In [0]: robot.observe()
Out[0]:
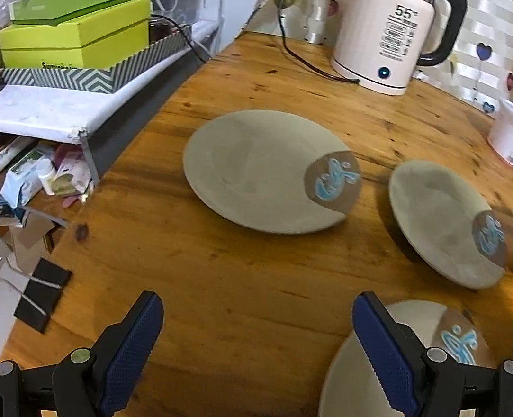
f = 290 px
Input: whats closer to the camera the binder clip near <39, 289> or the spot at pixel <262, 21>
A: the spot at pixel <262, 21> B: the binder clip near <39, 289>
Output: B
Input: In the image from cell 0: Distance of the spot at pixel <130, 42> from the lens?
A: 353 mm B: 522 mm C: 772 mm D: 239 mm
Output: A
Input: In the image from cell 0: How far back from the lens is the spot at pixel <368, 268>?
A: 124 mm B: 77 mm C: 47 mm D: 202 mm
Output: D
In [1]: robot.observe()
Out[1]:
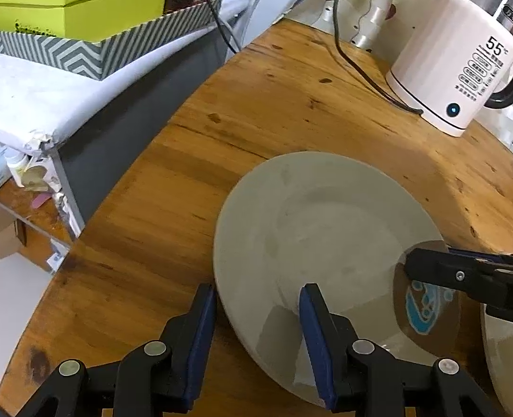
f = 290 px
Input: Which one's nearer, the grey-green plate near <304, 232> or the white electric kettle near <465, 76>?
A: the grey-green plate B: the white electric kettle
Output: A
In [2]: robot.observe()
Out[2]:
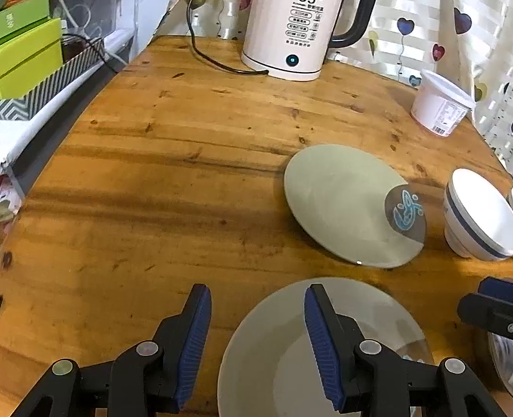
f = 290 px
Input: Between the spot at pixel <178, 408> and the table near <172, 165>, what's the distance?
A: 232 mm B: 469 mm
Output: A
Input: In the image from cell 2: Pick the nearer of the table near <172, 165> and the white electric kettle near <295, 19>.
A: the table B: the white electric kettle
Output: A
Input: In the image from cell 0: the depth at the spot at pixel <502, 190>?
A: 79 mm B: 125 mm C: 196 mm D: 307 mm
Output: D
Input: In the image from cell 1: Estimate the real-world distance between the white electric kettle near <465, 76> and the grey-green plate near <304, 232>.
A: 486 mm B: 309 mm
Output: B
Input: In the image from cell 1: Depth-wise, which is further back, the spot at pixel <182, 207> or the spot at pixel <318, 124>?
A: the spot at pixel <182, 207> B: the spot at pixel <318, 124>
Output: B
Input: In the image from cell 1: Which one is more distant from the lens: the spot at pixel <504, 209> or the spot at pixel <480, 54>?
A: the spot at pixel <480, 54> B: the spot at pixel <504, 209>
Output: B
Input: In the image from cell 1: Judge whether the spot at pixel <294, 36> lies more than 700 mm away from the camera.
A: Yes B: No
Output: B
